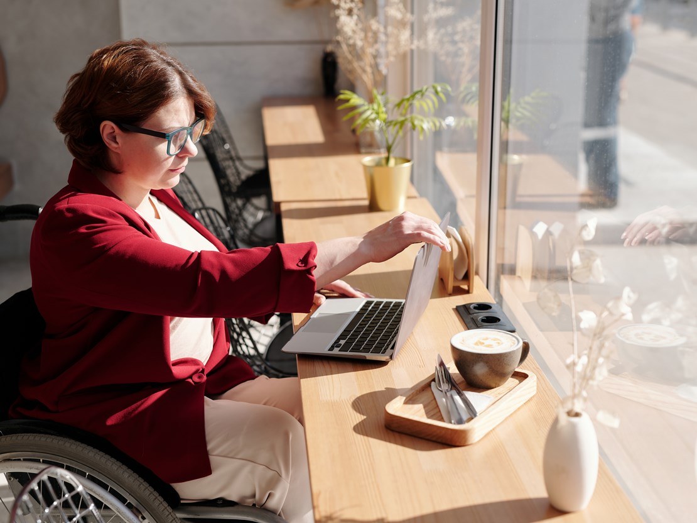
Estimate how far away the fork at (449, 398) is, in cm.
125.2
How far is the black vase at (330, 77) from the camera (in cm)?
463.7
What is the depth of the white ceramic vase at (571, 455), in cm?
95.0
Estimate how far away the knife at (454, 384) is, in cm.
124.3
